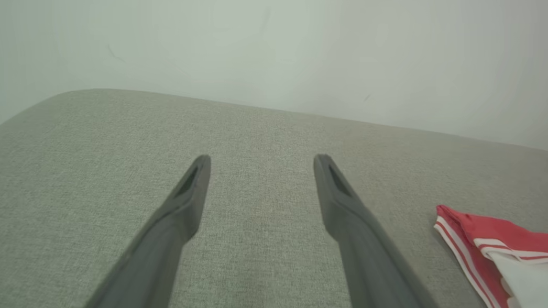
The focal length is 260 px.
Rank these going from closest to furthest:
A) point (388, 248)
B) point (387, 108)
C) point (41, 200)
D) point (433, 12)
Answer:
point (388, 248) → point (41, 200) → point (433, 12) → point (387, 108)

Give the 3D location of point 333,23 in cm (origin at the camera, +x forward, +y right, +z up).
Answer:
(53.4, 12.3, 27.2)

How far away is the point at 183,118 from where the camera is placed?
1.182ft

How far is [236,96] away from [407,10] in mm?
403

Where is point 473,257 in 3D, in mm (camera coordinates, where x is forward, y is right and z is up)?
(223, 173, -90)

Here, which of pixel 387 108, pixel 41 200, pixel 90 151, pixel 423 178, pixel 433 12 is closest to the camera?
pixel 41 200

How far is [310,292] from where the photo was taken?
0.614ft

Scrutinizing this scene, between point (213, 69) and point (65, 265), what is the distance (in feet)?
1.58

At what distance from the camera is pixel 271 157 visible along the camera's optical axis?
0.31m

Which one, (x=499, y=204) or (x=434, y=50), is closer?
(x=499, y=204)

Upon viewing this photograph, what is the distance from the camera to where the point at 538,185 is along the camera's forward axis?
1.247 feet

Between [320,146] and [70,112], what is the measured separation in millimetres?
357

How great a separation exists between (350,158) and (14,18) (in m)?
0.71

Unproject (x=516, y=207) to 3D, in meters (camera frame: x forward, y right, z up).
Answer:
(0.316, 0.298, -0.065)

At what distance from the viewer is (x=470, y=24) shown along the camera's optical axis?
550 millimetres

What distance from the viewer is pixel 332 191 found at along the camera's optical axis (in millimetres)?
86

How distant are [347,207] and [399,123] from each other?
0.67 m

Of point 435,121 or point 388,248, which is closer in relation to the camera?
point 388,248

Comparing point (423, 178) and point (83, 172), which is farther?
point (423, 178)

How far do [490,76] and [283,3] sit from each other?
20.57 inches

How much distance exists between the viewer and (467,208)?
295mm

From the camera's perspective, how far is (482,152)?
45.0 cm

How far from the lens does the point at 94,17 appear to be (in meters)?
0.49
